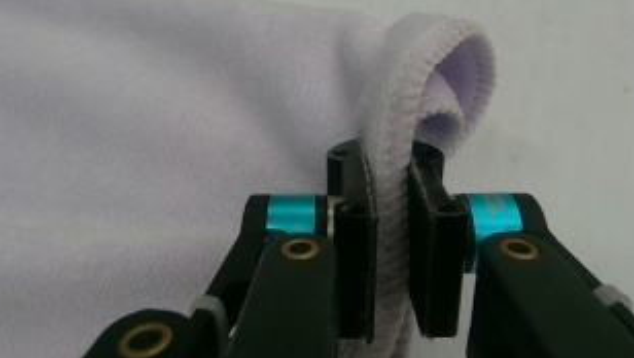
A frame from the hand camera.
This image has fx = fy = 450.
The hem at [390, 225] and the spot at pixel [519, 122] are 92mm apart.
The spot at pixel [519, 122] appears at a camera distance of 157mm.
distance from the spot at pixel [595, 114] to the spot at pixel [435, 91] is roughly 84mm
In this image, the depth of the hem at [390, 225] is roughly 93mm.
